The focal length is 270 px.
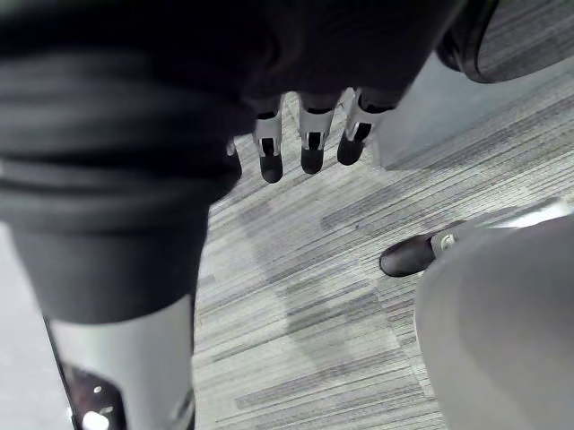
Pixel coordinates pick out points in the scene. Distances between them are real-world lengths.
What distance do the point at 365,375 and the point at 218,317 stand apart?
41.5 cm

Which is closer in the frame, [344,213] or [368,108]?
[368,108]

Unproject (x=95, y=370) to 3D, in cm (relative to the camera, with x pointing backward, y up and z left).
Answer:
(-5.2, -2.8, 3.6)

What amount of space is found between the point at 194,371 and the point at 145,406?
2.890 ft

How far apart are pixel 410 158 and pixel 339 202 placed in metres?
0.182

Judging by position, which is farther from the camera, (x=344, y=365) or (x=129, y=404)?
(x=344, y=365)

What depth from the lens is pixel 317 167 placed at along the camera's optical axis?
0.201m

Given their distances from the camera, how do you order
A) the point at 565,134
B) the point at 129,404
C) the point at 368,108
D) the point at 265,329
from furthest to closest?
the point at 265,329
the point at 565,134
the point at 368,108
the point at 129,404

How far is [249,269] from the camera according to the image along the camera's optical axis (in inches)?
29.51

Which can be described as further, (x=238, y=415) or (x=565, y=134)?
(x=238, y=415)

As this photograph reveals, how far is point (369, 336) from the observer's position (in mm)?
624

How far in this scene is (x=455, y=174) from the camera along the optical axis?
0.573 m

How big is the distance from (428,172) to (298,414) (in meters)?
0.664

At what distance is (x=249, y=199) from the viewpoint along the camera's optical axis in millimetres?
758

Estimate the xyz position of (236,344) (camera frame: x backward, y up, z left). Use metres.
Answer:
(-0.757, -0.336, 0.121)

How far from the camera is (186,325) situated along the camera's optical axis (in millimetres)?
63

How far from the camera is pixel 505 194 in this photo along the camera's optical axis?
538mm

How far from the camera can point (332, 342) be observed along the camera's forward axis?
25.83 inches

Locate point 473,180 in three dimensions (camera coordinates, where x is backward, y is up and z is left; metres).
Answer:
(-0.559, 0.091, -0.402)

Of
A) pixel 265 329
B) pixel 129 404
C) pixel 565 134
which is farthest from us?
pixel 265 329

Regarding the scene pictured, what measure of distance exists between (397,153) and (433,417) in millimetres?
573

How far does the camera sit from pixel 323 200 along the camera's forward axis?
2.224ft

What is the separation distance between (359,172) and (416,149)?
130 mm
